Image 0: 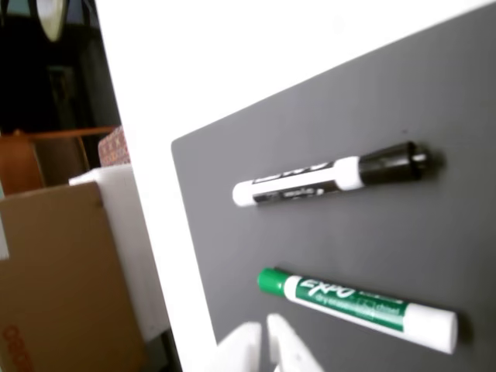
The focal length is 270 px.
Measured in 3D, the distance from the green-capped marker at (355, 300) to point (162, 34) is 27.6 cm.
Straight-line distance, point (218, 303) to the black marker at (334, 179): 20.2 cm.
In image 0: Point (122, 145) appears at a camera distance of 76.2 cm.
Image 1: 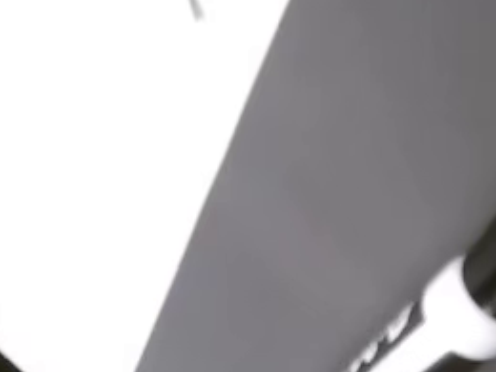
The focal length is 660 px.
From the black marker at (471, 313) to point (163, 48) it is 8.2 cm.
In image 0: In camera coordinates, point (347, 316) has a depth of 15.2 cm.
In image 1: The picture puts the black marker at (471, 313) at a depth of 10.3 cm.
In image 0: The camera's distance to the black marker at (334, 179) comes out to 14.1 cm.
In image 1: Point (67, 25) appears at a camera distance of 15.9 cm.
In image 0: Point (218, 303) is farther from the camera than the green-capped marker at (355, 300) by 13.2 cm.
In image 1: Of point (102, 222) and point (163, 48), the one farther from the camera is point (102, 222).
